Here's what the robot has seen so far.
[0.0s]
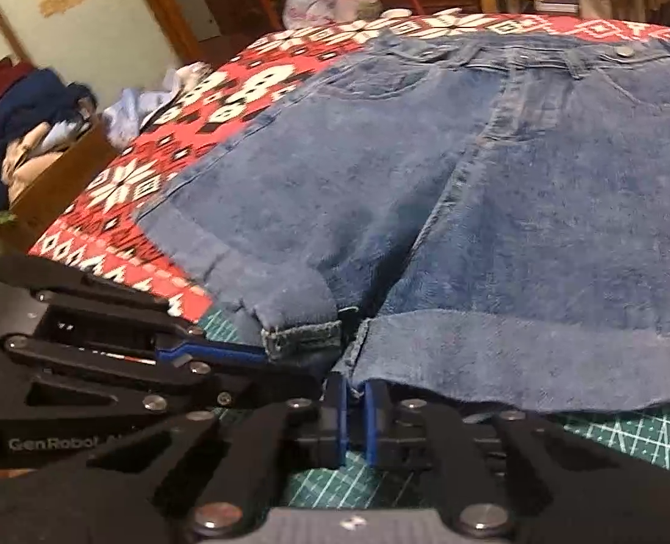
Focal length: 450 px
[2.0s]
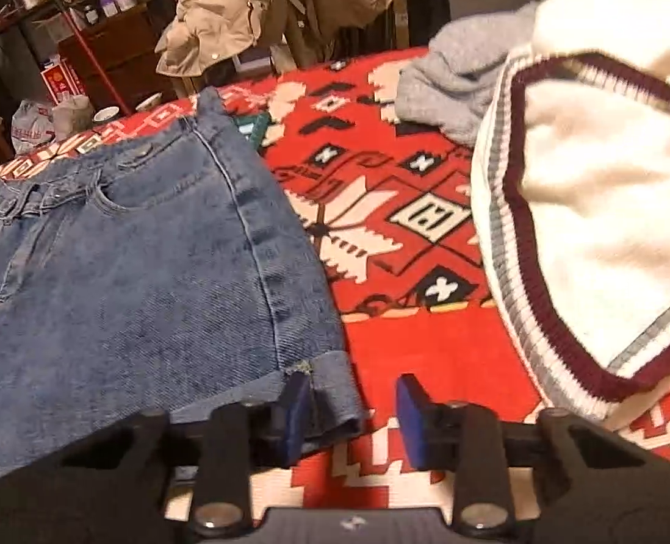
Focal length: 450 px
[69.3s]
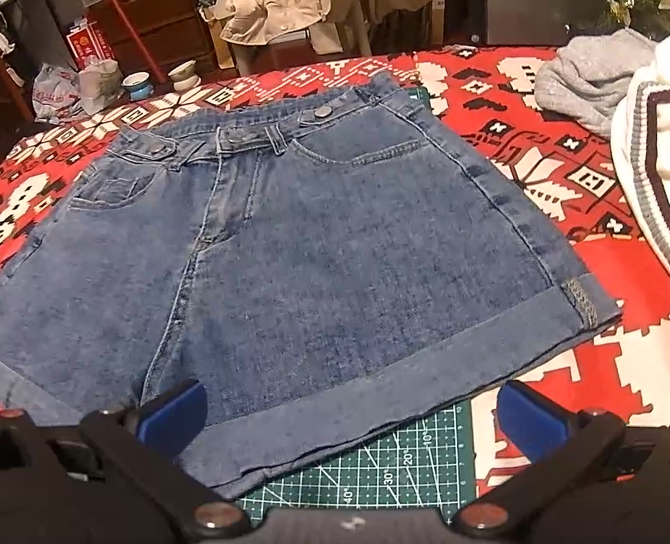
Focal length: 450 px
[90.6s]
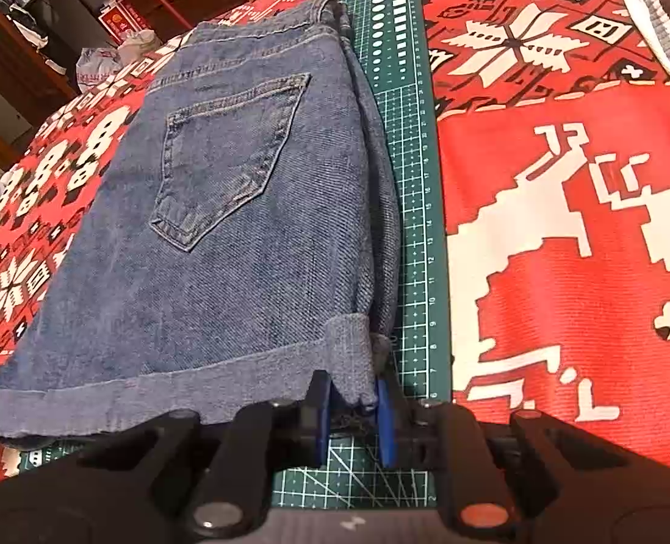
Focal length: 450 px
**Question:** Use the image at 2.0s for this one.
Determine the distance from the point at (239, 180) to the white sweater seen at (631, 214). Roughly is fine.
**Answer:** approx. 221 millimeters

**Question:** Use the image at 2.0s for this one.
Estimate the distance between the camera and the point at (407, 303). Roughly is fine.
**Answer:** approx. 195 millimeters

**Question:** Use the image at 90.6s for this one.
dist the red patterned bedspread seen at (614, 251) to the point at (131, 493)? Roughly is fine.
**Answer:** approx. 173 millimeters

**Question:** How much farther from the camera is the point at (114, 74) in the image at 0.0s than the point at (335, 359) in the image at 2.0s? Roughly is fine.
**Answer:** 1383 millimeters

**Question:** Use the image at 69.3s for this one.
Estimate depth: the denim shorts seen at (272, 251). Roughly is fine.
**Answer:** approx. 308 millimeters

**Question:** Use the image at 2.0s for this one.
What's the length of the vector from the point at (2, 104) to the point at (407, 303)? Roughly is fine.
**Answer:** approx. 2423 millimeters

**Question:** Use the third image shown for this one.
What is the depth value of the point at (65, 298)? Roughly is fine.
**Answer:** approx. 319 millimeters

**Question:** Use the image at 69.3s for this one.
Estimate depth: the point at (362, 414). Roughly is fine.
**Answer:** approx. 227 millimeters

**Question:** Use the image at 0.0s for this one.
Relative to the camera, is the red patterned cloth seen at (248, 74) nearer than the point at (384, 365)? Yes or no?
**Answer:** no

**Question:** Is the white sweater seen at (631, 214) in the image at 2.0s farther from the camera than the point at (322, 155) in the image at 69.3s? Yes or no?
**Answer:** no

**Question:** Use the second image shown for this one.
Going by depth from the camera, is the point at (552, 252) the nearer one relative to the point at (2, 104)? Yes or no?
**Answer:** yes

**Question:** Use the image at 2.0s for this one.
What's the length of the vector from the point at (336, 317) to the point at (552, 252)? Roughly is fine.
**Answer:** approx. 94 millimeters

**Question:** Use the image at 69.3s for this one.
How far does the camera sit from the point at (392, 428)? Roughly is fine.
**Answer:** approx. 222 millimeters

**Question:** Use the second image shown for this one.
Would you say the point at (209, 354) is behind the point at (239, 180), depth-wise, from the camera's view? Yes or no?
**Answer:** no

